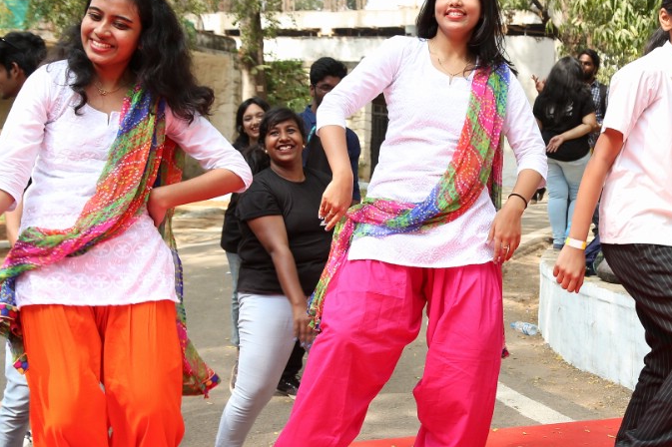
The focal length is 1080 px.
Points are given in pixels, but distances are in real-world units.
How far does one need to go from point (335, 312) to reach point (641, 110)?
118 centimetres

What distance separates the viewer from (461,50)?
3712 millimetres

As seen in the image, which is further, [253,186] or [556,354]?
[556,354]

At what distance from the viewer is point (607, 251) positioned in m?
3.40

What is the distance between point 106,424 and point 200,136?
3.08 ft

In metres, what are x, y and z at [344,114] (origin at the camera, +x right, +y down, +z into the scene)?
(0.03, -0.36, 3.57)

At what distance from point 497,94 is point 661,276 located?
85 centimetres

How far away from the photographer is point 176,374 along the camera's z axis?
10.9 feet

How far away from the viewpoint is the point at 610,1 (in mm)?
10244

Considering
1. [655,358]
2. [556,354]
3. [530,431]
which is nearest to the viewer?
[655,358]

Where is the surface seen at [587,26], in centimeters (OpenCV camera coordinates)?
(343, -269, 1451)

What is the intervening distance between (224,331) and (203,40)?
14.3 meters

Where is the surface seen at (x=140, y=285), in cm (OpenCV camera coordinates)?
(-58, 19, 331)

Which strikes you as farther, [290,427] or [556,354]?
[556,354]

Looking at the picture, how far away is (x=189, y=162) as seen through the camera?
2375 cm

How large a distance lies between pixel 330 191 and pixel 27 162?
0.90 meters

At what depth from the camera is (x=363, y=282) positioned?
3534 millimetres

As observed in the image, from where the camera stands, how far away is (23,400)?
418 cm

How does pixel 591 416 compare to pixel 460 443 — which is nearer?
pixel 460 443

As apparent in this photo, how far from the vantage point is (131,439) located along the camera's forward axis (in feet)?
10.7

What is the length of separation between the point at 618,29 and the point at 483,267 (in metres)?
7.13

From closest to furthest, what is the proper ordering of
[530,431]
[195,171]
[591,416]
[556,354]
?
[530,431] → [591,416] → [556,354] → [195,171]

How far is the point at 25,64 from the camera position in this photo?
481 centimetres
